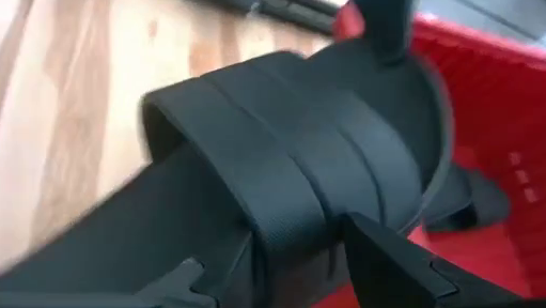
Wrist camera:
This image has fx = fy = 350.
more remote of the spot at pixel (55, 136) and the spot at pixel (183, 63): The spot at pixel (183, 63)
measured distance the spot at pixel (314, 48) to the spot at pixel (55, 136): 415 millimeters
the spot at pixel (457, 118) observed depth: 536 millimeters
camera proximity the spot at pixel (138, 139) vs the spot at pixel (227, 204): The spot at pixel (227, 204)
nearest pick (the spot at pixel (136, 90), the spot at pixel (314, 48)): The spot at pixel (136, 90)
